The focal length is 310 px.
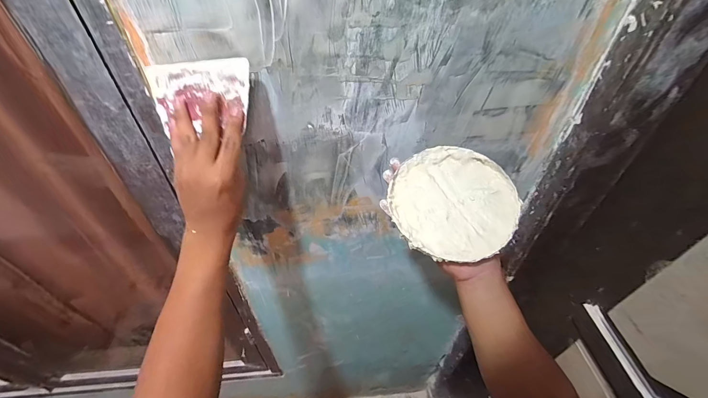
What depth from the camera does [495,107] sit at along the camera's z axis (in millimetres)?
434

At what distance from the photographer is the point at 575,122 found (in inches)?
17.69

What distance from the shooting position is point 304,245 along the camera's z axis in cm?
61.4

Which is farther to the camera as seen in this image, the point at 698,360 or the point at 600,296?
the point at 600,296

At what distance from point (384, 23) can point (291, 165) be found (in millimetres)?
236

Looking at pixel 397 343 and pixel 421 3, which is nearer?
pixel 421 3

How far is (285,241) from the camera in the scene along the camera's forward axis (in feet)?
1.99

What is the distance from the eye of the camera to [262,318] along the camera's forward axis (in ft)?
2.62

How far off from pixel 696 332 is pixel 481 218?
1.053 ft

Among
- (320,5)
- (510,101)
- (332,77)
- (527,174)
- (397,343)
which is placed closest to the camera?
(320,5)

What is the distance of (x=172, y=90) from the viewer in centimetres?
36.8

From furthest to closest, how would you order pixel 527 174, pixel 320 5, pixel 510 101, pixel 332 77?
pixel 527 174 → pixel 510 101 → pixel 332 77 → pixel 320 5

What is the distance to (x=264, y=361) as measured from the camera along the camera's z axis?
1010 millimetres

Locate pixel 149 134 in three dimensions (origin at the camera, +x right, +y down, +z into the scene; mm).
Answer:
(-286, -91, 433)

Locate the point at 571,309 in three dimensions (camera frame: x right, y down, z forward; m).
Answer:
(0.413, 0.209, 0.589)

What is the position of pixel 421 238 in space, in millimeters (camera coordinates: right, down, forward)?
(78, 46, 357)

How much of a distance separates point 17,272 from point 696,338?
1532 millimetres

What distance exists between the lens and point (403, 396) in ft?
4.42

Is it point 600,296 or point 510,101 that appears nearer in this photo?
point 510,101

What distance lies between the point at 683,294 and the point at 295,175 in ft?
1.82

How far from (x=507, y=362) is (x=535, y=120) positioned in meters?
0.33

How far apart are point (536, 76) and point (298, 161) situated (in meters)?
0.35

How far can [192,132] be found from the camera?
14.26 inches
